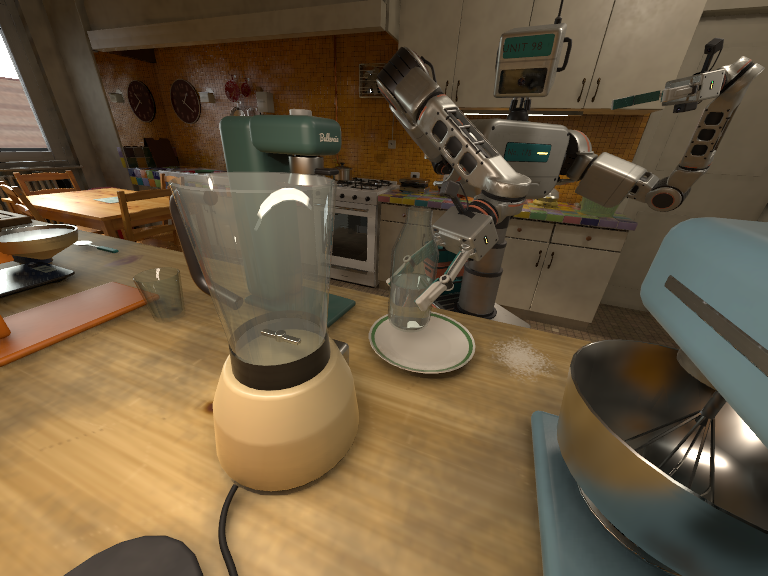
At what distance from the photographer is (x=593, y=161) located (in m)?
1.095

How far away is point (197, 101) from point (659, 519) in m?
4.417

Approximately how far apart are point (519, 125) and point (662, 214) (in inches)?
86.11

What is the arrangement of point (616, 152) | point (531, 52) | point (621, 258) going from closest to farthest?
1. point (531, 52)
2. point (616, 152)
3. point (621, 258)

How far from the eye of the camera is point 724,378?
0.548 ft

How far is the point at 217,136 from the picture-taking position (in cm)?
339.2

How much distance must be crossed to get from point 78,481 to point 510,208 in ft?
2.289

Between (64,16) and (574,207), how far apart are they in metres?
4.849

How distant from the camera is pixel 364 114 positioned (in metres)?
2.723

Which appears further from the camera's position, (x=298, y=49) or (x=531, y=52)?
(x=298, y=49)

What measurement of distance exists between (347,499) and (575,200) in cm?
279.4

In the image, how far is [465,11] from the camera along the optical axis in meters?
1.926

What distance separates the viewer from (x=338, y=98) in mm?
2749

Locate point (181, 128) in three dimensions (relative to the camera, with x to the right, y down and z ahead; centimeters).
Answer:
(-242.0, -190.6, 352.9)

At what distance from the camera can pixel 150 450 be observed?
0.350 m

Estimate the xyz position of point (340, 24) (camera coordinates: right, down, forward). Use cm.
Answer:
(-29.1, -176.2, 197.5)

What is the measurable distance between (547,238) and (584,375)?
2021 mm

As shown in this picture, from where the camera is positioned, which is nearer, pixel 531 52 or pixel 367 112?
pixel 531 52

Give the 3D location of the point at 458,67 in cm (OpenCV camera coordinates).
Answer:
(51.9, -153.6, 205.7)

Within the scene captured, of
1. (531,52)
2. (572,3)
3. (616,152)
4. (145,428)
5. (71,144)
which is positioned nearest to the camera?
(145,428)

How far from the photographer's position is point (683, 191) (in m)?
0.960

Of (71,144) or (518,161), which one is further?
(71,144)

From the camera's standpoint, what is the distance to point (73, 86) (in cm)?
306.4
